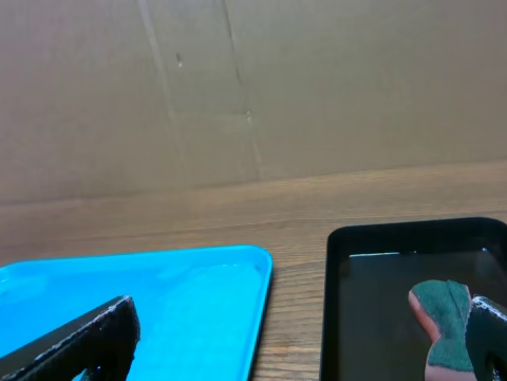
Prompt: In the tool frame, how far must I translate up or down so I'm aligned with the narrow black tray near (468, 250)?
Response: down by 15.1 cm

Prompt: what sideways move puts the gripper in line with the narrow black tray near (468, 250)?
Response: right by 18.8 cm

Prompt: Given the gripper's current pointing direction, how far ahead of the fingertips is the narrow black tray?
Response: 25.1 cm

